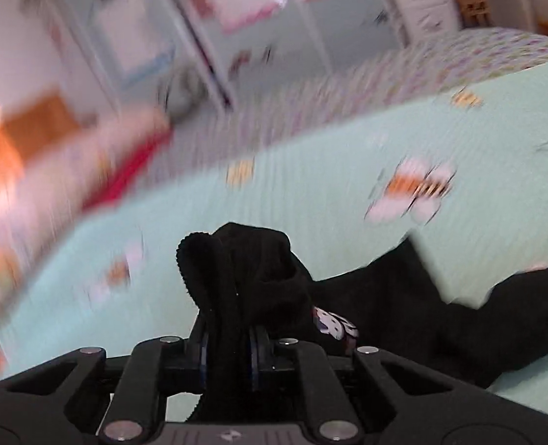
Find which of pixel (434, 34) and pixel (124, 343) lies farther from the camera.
Pixel (434, 34)
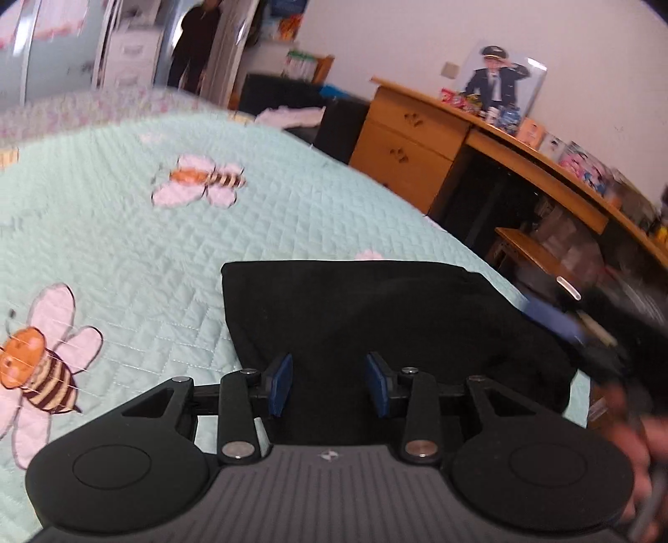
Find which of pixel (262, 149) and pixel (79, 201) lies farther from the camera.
Pixel (262, 149)
